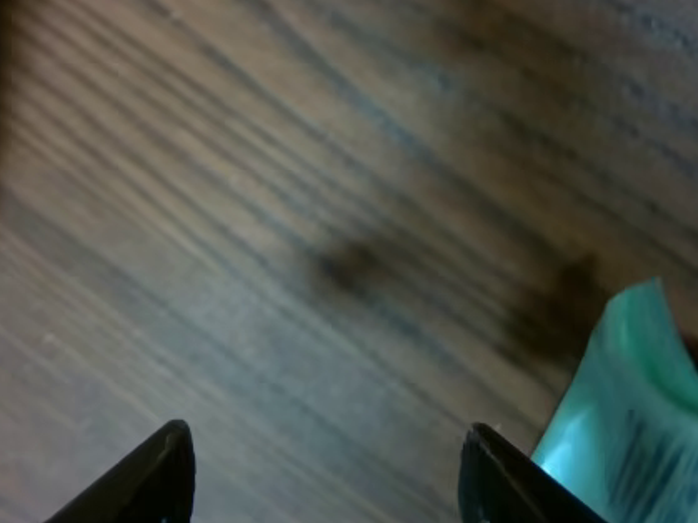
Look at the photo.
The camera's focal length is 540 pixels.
Figure out the depth difference between the spot at (40,432) and the closer spot at (304,345)
A rough figure will do. Tell me briefly. Answer: Around 0.03 m deeper.
farther from camera: the spot at (615,99) or the spot at (142,350)? Tell me briefly. Answer: The spot at (142,350), I'd say.
From this vantage point, how far off is the spot at (435,360)? A rough figure will do. Tell me briefly. Answer: Close to 0.12 m.
The spot at (297,465) vs the spot at (470,85): how much deeper into the scene is the first? A rough figure will do. Tell me briefly. Answer: About 0.04 m.
Please determine how far apart the spot at (435,360) and the spot at (615,99) are. A rough figure will do. Tell me briefly. Answer: Looks like 0.06 m.
